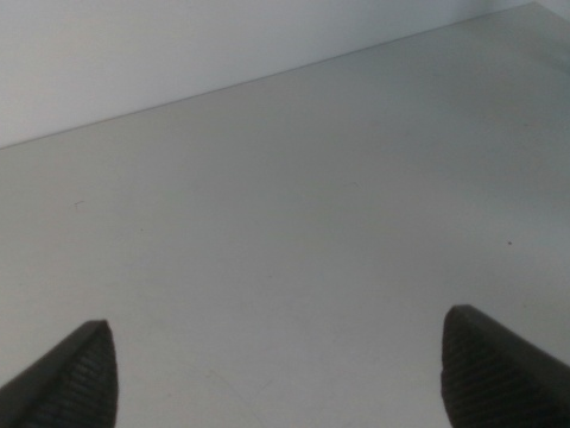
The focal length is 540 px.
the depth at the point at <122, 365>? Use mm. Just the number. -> 409
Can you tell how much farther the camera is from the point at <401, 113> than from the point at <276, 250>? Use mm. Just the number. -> 137
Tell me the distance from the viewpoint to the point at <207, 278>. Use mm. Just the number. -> 465
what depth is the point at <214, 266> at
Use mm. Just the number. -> 474
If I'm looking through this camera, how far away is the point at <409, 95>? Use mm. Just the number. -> 646
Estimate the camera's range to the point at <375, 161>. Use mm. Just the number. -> 568
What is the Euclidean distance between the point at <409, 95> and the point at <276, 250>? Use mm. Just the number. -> 282
